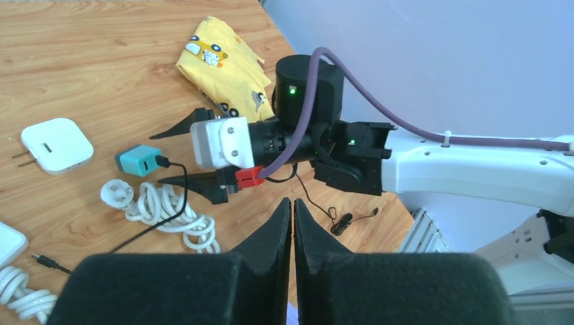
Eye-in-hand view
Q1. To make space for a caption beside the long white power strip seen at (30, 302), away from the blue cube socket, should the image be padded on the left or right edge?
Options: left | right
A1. left

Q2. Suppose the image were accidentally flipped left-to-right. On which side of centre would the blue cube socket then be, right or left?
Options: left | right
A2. right

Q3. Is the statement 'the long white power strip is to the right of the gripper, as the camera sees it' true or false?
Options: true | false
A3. false

